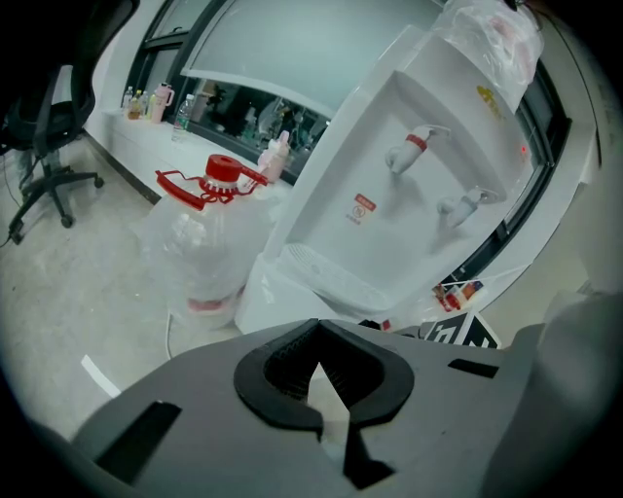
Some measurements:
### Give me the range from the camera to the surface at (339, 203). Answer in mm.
The depth is 216 millimetres.

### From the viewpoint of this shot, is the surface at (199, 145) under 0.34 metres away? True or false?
false

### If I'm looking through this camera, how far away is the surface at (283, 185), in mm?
It's roughly 661 millimetres from the lens.

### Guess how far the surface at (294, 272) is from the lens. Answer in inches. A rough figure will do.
Roughly 10 inches from the viewpoint.

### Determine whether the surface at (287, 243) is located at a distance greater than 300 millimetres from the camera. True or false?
false

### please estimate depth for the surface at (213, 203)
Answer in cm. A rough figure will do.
Depth: 21 centimetres.

